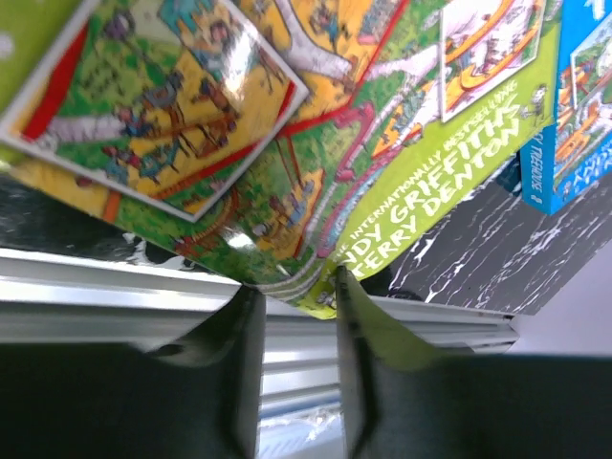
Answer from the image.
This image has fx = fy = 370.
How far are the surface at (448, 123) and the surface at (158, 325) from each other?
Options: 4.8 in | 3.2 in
4.8 in
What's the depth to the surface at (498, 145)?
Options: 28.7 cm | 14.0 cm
14.0 cm
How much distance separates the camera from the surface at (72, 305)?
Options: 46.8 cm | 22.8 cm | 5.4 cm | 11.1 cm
11.1 cm
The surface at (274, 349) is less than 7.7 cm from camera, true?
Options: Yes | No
No
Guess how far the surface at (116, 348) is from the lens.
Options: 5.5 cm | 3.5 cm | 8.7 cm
3.5 cm
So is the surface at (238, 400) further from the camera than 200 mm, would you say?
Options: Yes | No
No
